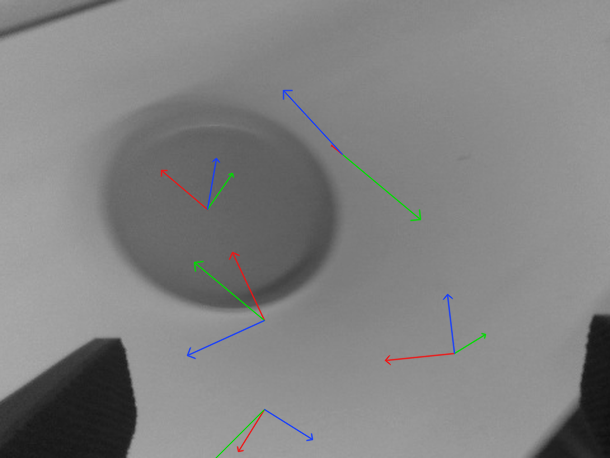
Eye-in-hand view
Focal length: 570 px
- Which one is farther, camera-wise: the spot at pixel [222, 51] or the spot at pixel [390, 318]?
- The spot at pixel [222, 51].
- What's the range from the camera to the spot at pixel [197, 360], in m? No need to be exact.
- 0.43 m.
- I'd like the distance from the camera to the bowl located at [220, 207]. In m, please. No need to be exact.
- 0.49 m.
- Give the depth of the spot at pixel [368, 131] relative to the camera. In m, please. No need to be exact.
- 0.56 m.
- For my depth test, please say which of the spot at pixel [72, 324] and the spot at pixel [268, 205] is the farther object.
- The spot at pixel [268, 205].
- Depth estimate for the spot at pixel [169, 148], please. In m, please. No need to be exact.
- 0.51 m.
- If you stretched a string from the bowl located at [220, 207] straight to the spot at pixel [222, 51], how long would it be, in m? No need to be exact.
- 0.18 m.
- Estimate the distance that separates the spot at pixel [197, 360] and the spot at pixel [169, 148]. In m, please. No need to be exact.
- 0.19 m.
